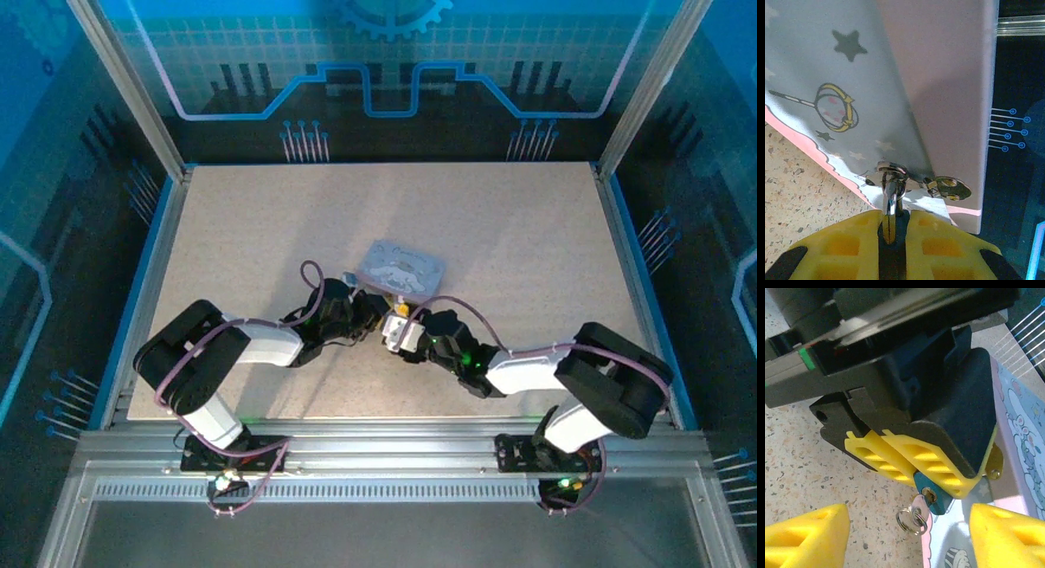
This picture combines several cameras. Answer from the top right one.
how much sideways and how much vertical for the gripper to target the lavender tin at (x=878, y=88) 0.3 centimeters left and 6.1 centimeters up
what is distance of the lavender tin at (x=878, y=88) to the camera about 4.6 centimeters
